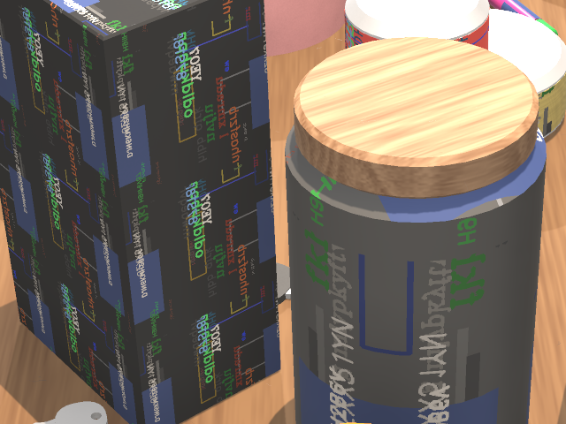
Q1. Please report the distance between the lens and pixel (526, 331). [centimeters] Digits only.
A1. 55.6

Q2. Please report the distance between the lens and the jar at (414, 235). [centimeters] Digits only.
A2. 50.7

Q3. Please report the distance between the lens and pixel (164, 128). [centimeters] Digits only.
A3. 55.0

Q4. Please report the distance between the lens and pixel (399, 289). [centimeters] Digits only.
A4. 52.0

Q5. Please report the distance between the lens and pixel (81, 158). [centimeters] Digits only.
A5. 56.4

Q6. Please report the distance between the lens and pixel (279, 373). [centimeters] Digits only.
A6. 64.4

